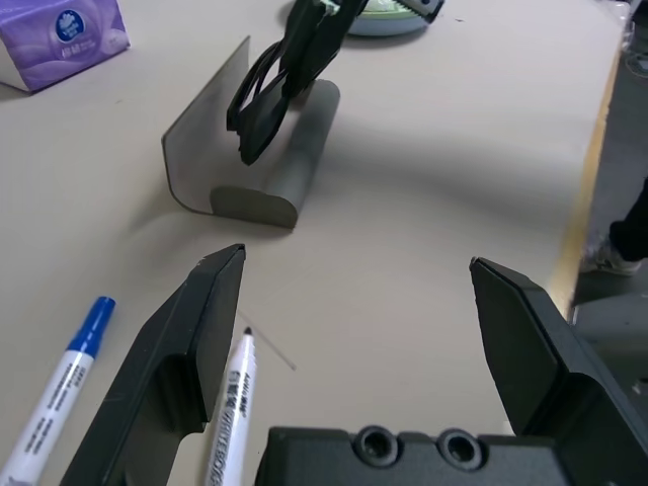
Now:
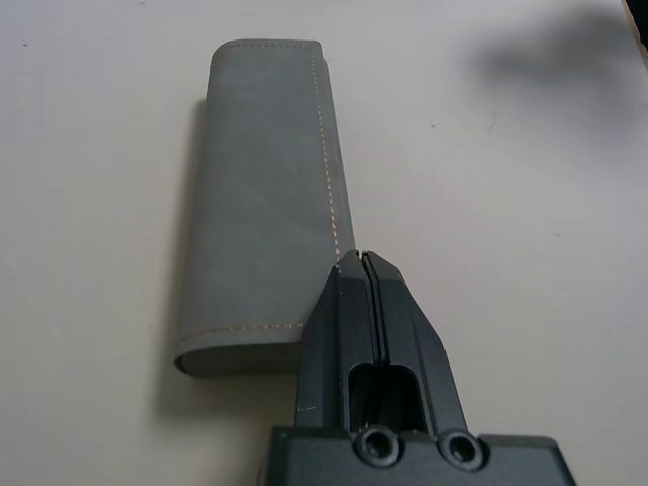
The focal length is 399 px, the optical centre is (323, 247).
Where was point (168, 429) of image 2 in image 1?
[194, 231]
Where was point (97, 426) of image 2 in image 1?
[166, 223]
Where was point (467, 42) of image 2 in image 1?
[457, 93]
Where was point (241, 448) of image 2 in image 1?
[221, 245]
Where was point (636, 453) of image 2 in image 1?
[426, 304]
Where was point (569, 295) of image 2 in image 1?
[436, 233]
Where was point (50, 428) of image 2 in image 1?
[148, 219]
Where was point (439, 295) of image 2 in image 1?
[353, 215]
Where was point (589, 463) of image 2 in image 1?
[394, 300]
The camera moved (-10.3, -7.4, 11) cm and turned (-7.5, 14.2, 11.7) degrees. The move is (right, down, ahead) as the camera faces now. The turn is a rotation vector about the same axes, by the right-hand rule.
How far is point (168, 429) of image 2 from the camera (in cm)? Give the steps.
In image 1: (194, 231)
Lens distortion: small
Corrected for the turn = (194, 231) rotated by (7.5, -14.2, -11.7) degrees = (65, 214)
Shift in y = 214 - 429 = -215 px
Pixels from centre = 214 - 247 = -33 px
Depth = (focal length * move down - pixels from centre * move ahead) / shift = (399 * (-7.4) - (-33) * 11) / (-215) = (-2952.6 - (-363)) / (-215) = -2589.6 / (-215) = 12.0 cm
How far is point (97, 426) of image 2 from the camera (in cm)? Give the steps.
In image 1: (166, 223)
Lens distortion: small
Corrected for the turn = (166, 223) rotated by (7.5, -14.2, -11.7) degrees = (26, 212)
Shift in y = 212 - 426 = -214 px
Pixels from centre = 212 - 247 = -35 px
Depth = (focal length * move down - pixels from centre * move ahead) / shift = (399 * (-7.4) - (-35) * 11) / (-214) = (-2952.6 - (-385)) / (-214) = -2567.6 / (-214) = 12.0 cm
